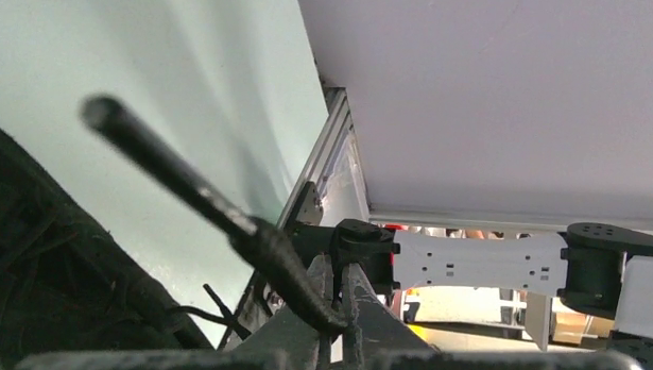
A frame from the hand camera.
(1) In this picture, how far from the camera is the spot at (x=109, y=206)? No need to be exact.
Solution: 34 centimeters.
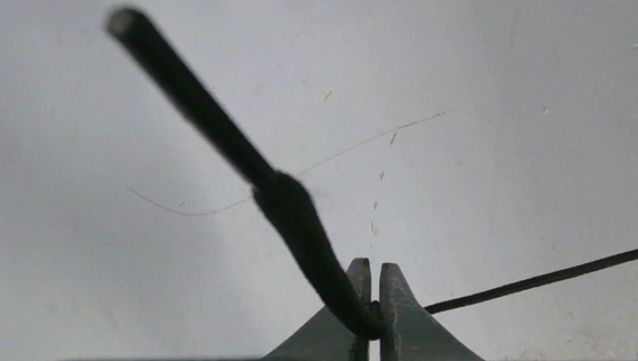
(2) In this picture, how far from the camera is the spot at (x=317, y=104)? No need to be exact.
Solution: 24 centimeters.
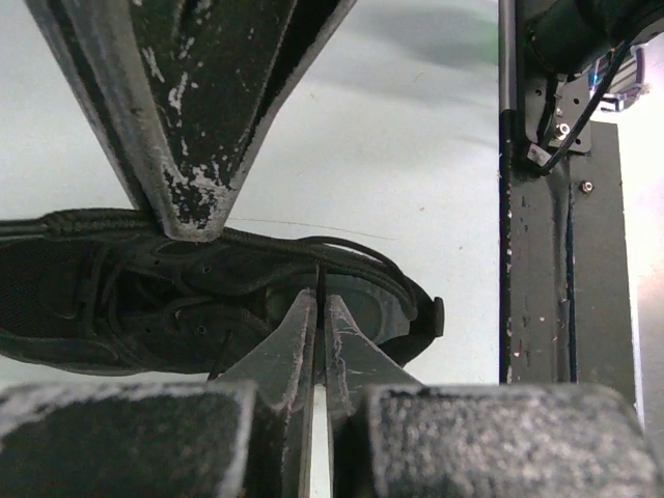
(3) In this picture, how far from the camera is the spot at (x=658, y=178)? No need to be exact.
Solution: 43 centimeters.
